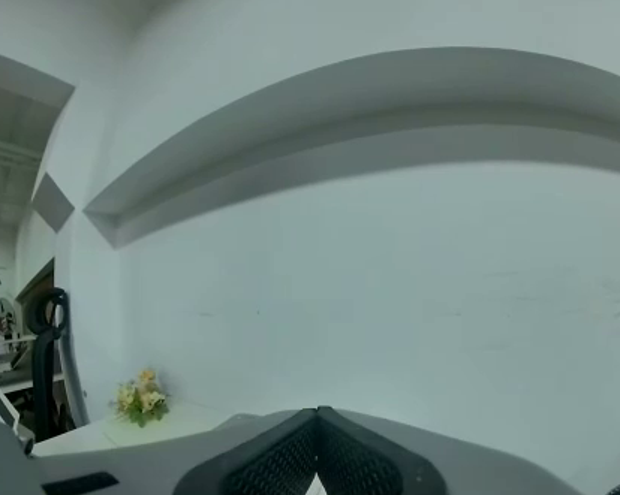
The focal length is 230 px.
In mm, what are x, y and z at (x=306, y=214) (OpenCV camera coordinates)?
(-8, -73, 507)

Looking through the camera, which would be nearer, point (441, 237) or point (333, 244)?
point (441, 237)

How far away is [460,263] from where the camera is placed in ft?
1.244

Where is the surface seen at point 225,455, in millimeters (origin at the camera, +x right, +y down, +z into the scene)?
(-29, 67, 52)

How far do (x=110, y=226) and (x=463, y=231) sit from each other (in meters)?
1.197

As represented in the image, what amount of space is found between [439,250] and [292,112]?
1.380 feet

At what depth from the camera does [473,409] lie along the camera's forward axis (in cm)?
30.9

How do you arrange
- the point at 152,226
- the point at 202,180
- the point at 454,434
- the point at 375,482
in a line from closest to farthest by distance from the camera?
the point at 375,482 < the point at 454,434 < the point at 202,180 < the point at 152,226

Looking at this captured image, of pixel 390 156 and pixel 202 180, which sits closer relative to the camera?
pixel 390 156

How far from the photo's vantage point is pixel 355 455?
5.9 centimetres

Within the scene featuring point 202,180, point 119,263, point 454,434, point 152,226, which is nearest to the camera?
point 454,434

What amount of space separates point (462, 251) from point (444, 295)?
9.0 centimetres

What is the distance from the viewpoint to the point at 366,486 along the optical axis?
5.0cm

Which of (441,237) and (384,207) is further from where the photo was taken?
(384,207)

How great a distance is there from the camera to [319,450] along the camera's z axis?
3.02 inches

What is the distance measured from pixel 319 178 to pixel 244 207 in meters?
0.200

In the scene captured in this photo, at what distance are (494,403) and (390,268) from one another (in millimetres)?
352

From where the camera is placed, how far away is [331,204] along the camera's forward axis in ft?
1.608

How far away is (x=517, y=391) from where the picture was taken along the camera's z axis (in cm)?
28.5

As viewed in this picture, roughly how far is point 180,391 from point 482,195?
960 mm

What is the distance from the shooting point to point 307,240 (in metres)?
0.495

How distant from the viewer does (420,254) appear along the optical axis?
0.409 m

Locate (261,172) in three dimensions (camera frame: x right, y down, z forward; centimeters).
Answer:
(-12.1, -19.1, 57.1)
